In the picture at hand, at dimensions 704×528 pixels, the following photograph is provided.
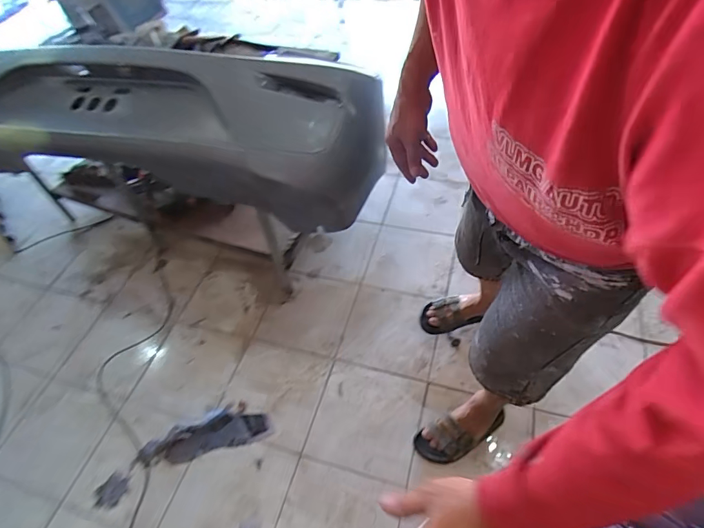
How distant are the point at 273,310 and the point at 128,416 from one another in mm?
542

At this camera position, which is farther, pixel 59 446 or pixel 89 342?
pixel 89 342

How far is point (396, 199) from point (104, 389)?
1.230 meters

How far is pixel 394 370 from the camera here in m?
1.289

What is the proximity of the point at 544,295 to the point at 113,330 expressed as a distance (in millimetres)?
1422

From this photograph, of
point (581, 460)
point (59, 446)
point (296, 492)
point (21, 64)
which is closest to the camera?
point (581, 460)

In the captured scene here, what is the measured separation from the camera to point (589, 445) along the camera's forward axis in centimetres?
33.4

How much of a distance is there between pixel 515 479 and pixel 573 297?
26.1cm

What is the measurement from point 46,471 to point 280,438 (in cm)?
66.3

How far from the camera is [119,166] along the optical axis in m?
1.682

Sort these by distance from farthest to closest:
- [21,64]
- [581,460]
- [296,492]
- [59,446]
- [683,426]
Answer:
[21,64] > [59,446] > [296,492] > [581,460] > [683,426]

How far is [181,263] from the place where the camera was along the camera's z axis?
167.6 centimetres

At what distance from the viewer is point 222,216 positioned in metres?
1.547

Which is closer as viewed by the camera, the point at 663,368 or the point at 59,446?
the point at 663,368

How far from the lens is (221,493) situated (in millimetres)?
1117

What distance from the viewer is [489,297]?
1.147 meters

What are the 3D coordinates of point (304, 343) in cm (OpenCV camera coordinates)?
(-15.7, 26.1, 138.3)

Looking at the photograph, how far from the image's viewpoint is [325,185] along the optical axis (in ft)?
3.803

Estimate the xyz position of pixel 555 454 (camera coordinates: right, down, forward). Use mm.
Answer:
(172, 161, 357)

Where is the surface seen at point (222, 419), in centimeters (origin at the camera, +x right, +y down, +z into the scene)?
(-37.6, 45.3, 122.5)

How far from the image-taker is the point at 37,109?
1203 millimetres

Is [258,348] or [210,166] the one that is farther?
[258,348]

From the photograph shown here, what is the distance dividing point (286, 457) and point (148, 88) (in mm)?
1140
